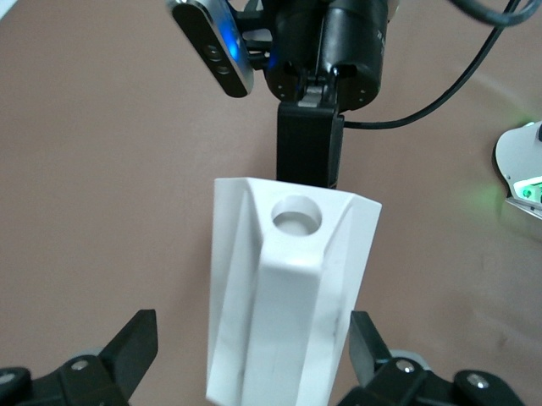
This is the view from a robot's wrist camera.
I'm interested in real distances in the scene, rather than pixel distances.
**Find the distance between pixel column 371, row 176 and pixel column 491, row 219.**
0.267 meters

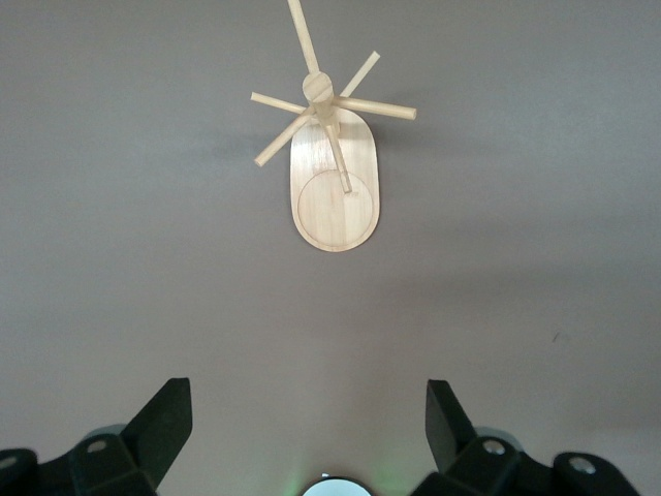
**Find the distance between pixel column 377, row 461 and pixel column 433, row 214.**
0.448 meters

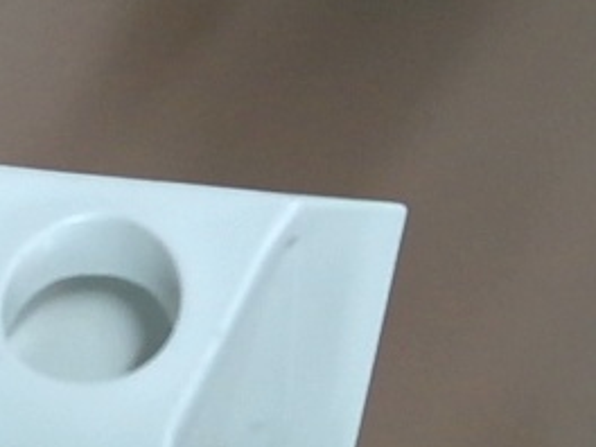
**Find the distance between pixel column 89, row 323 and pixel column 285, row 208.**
0.035 meters

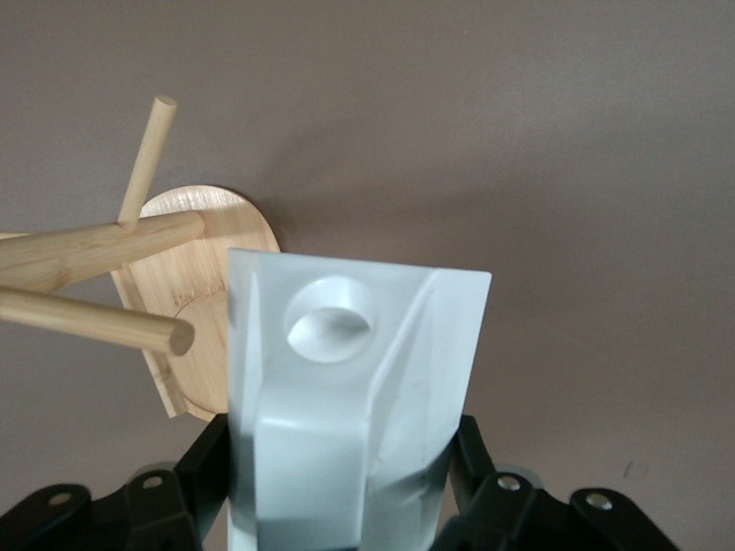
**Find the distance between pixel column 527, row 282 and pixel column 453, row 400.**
0.292 meters

